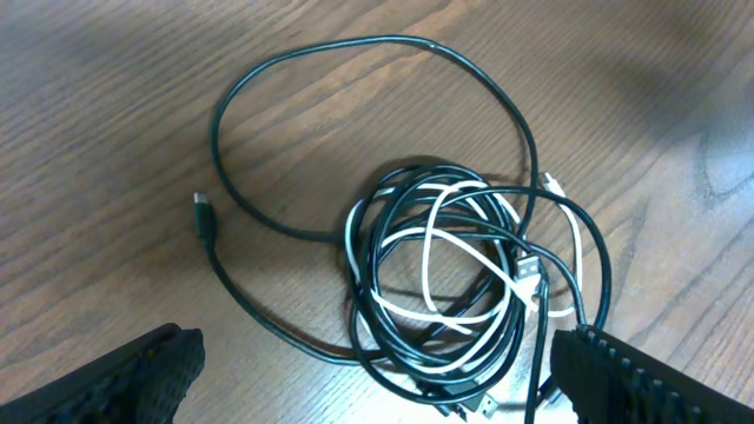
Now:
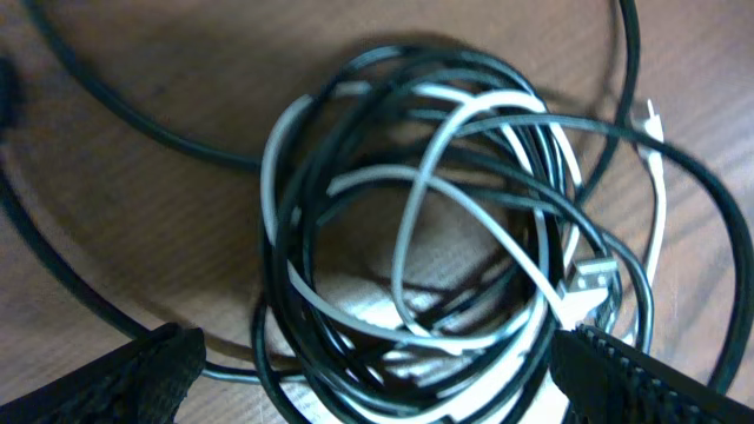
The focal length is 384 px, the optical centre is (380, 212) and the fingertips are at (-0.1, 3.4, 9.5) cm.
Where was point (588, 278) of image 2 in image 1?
[525, 268]
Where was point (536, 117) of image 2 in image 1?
[483, 190]
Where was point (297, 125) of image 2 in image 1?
[359, 215]
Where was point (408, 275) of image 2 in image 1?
[431, 290]
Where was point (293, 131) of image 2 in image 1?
[358, 218]
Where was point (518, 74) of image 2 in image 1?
[470, 170]
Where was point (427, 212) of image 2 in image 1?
[434, 252]
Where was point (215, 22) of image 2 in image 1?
[308, 170]
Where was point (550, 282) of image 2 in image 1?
[509, 276]
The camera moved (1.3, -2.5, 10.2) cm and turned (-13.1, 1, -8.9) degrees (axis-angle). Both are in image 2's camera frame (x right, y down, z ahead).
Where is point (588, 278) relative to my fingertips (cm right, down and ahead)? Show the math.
Same point in image 1: (525, 268)
Lens distortion: small
Corrected for the turn = (525, 268) rotated by (13.1, -1, 8.9) degrees = (512, 201)
Disparity in y = 201 - 278 = -77 px
Pixels from centre = 201 - 212 = -11 px
Depth = (focal length · move down - pixels from centre · move ahead) / disparity = (384 · (-2.5) - (-11) · 10.2) / (-77) = (-960 - (-112.2)) / (-77) = -847.8 / (-77) = 11.0 cm
Right of the camera = (x - centre x) · depth / focal length = (588 - 380) · 11.0 / 384 = 6.0 cm
Down from the camera = (y - centre y) · depth / focal length = (278 - 212) · 11.0 / 384 = 1.9 cm
Offset = (right, down, depth) - fingertips = (6.0, 1.9, 11.0) - (-0.1, 3.4, 9.5) = (6.1, -1.5, 1.5) cm
If I closed now, would that point be between the fingertips? no
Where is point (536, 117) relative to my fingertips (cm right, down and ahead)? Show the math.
Same point in image 1: (483, 190)
Lens distortion: small
Corrected for the turn = (483, 190) rotated by (13.1, -1, 8.9) degrees = (489, 116)
Disparity in x = 489 - 536 = -47 px
Pixels from centre = 489 - 380 = 109 px
Depth = (focal length · move right - pixels from centre · move ahead) / disparity = (384 · 1.3 - 109 · 10.2) / (-47) = (499.2 - 1111.8) / (-47) = -612.6 / (-47) = 13.0 cm
Right of the camera = (x - centre x) · depth / focal length = (536 - 380) · 13.0 / 384 = 5.3 cm
Down from the camera = (y - centre y) · depth / focal length = (117 - 212) · 13.0 / 384 = -3.2 cm
Offset = (right, down, depth) - fingertips = (5.3, -3.2, 13.0) - (-0.1, 3.4, 9.5) = (5.4, -6.6, 3.5) cm
If I closed now, would that point be between the fingertips? no
